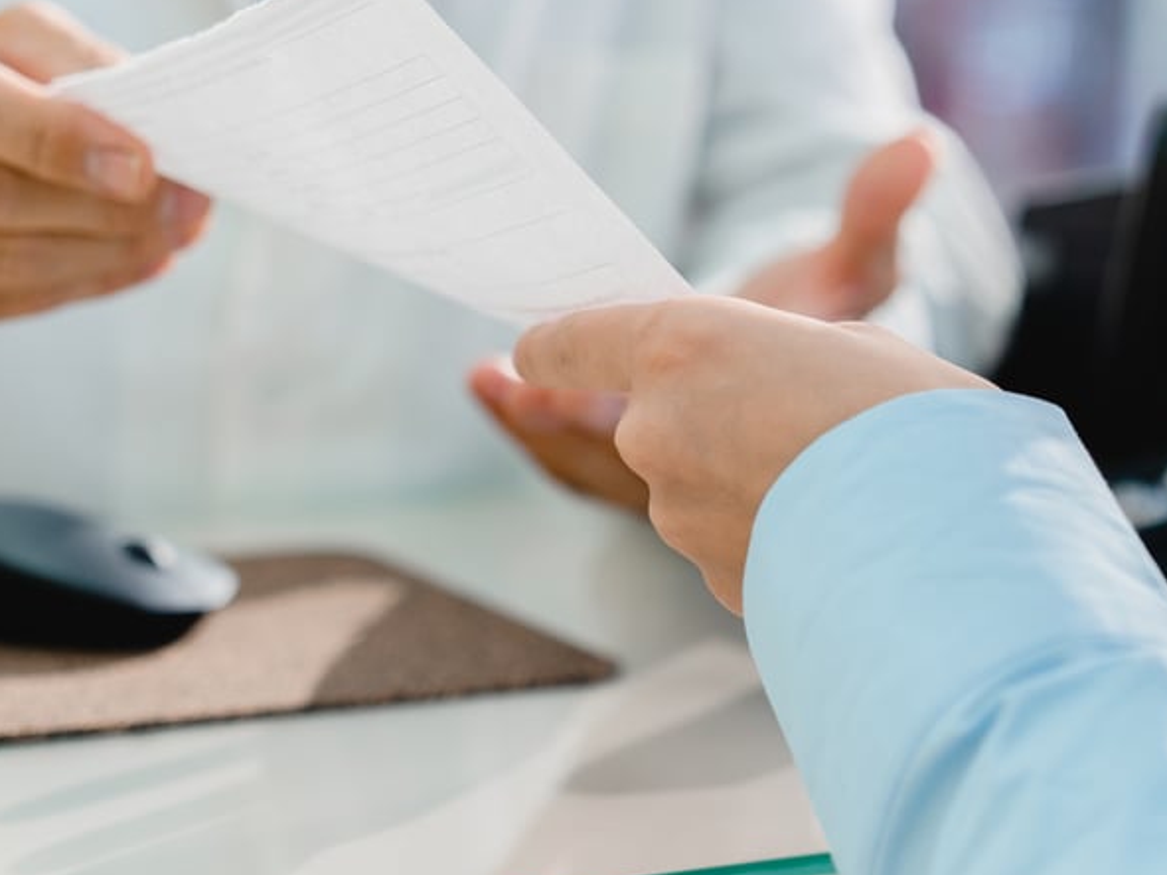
**How far are the prescription paper located at 382,147 and the black computer mouse located at 56,581 from each other?**
22.2 cm.

**What is the depth value of the brown mouse pad located at 174,684?**
98.6 cm.

**What depth would a depth sensor at the camera report for the black computer mouse located at 56,581?**
101.0 cm.

